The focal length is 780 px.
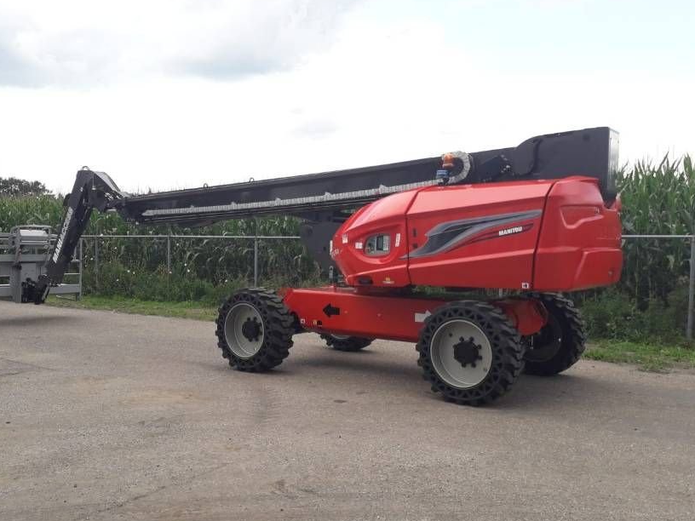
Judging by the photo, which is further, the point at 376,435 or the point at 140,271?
the point at 140,271

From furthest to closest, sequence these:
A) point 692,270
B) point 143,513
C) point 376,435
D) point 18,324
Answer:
point 18,324, point 692,270, point 376,435, point 143,513

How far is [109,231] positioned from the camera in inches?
846

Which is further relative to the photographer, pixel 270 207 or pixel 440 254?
pixel 270 207

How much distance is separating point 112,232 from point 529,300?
1551 centimetres

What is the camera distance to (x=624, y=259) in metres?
13.1

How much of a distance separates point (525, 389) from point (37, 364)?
6119 mm

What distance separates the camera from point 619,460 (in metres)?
6.03

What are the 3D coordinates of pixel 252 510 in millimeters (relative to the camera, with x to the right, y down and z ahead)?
(-597, 1571, 4887)

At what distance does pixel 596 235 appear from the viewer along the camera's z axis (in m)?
7.78

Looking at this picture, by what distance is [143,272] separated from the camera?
63.5 ft

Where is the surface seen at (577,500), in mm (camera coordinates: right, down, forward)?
(1516, 1578, 5149)

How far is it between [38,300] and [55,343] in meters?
3.17

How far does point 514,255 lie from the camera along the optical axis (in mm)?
7594

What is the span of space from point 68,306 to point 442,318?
12281mm

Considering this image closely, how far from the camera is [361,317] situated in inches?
358

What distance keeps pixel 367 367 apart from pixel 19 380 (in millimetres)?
4184

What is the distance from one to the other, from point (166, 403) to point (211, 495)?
9.20 feet

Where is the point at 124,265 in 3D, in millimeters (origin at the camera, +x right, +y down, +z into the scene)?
(-5818, 124, 20368)

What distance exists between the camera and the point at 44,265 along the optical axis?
49.0 feet

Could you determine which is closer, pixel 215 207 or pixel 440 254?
pixel 440 254

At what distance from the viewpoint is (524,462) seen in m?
5.94

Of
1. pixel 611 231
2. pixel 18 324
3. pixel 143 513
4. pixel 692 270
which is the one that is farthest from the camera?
pixel 18 324
